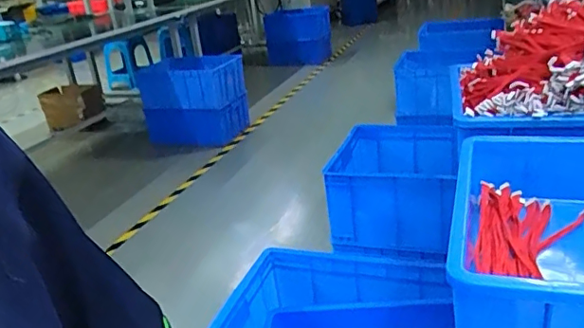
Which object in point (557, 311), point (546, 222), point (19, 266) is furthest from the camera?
point (546, 222)

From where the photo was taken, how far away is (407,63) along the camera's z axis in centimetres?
256.7

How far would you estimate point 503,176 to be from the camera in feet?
2.197

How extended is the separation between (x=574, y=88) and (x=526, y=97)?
0.054m

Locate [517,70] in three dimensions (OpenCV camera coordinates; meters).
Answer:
(0.333, -0.138, 0.787)

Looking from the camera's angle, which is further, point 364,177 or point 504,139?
point 364,177

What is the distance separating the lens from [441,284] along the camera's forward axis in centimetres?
98.1

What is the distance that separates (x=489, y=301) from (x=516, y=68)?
499 mm

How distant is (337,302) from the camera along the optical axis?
1050 millimetres

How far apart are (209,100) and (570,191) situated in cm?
227.4

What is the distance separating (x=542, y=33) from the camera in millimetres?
763

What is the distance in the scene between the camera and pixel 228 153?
290.4 cm

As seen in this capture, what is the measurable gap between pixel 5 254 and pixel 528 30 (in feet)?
2.544

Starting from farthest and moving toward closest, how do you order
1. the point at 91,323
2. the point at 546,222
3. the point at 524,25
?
the point at 524,25 → the point at 546,222 → the point at 91,323

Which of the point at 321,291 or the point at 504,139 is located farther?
the point at 321,291

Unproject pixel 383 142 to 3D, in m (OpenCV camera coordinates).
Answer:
(0.299, -0.070, 1.738)

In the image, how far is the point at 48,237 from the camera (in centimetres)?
28.1

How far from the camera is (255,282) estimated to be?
3.615ft

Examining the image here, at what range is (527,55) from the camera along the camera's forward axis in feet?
2.560

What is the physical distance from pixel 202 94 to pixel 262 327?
188.4cm

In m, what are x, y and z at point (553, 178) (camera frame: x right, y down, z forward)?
(0.325, 0.018, 0.662)

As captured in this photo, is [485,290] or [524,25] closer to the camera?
[485,290]

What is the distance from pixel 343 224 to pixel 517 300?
3.569 feet
